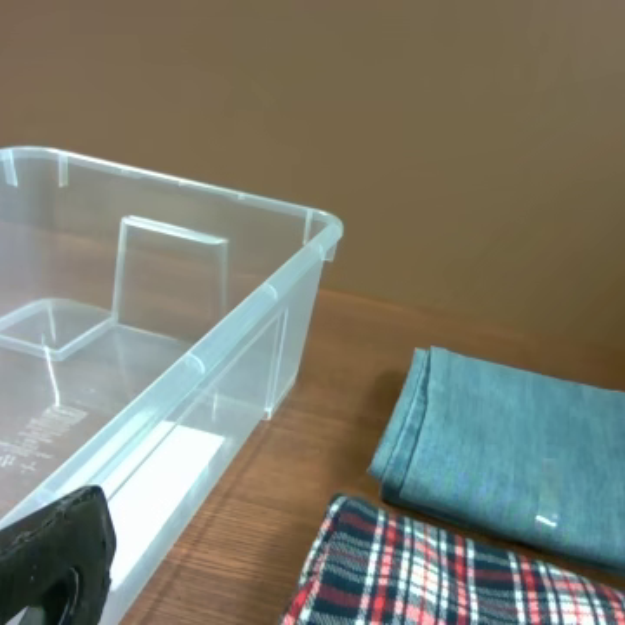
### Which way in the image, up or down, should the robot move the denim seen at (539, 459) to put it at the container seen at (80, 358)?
up

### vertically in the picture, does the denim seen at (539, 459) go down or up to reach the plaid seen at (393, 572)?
down

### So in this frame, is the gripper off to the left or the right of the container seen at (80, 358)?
right

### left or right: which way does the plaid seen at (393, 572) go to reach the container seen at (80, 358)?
left

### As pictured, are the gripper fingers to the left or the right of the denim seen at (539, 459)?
left

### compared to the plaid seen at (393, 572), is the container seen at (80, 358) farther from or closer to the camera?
farther

